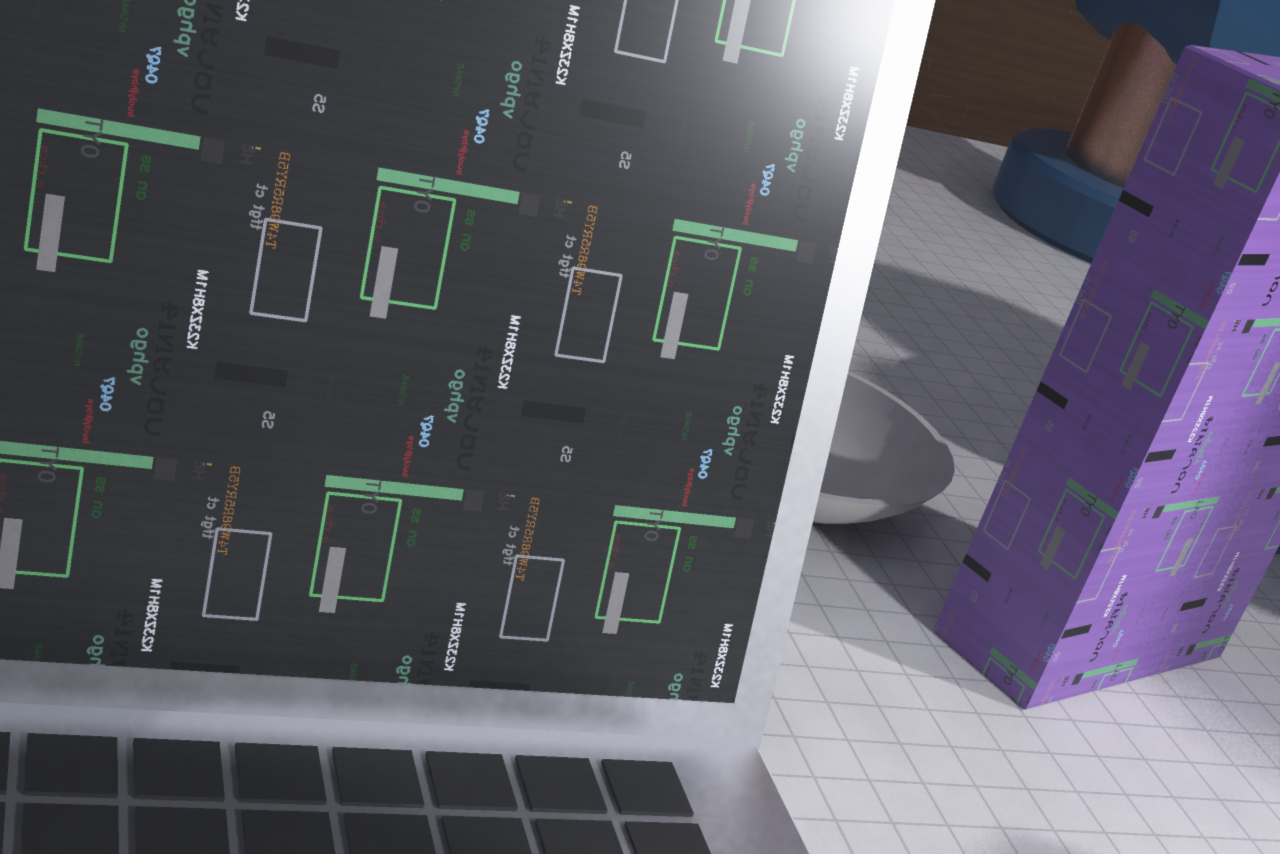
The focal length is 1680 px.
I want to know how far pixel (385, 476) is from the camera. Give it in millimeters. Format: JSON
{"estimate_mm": 331}
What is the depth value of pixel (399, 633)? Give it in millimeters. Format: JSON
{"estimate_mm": 341}
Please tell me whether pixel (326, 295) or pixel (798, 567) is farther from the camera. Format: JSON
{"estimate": "pixel (798, 567)"}
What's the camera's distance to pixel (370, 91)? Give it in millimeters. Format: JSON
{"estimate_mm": 310}
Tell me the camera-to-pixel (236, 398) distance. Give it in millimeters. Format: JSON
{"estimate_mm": 317}
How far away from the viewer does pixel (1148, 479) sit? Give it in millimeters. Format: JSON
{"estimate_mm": 416}
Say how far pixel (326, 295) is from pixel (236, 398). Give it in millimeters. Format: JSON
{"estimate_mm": 26}
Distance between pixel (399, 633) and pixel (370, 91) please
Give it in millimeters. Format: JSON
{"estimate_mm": 108}
